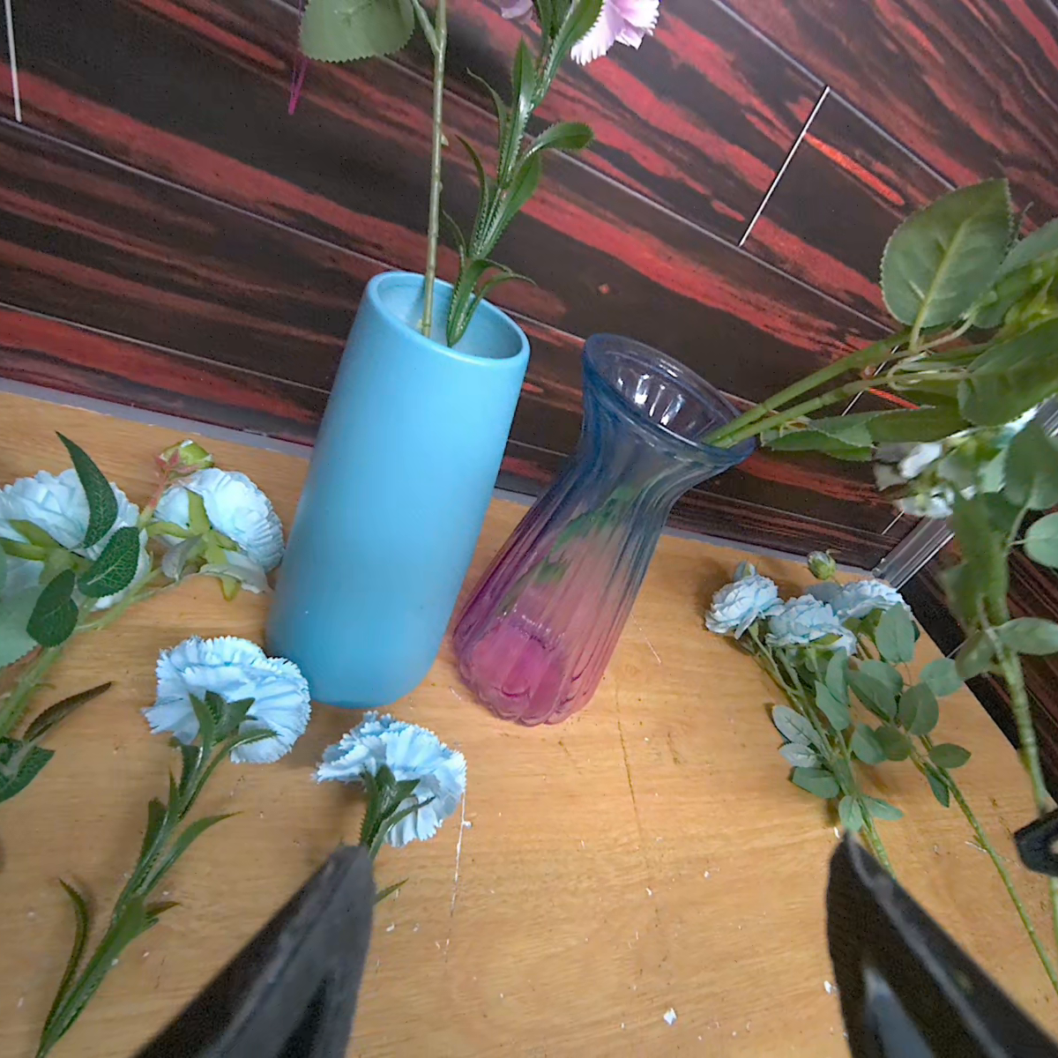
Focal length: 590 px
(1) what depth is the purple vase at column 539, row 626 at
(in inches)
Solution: The depth is 13.5 in.
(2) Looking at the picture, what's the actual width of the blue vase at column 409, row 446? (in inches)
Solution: Maybe 3.2 in.
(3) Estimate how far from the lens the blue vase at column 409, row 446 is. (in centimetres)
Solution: Maybe 25.0 cm.
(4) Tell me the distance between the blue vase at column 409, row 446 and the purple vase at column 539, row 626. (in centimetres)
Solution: Approximately 13.4 cm.
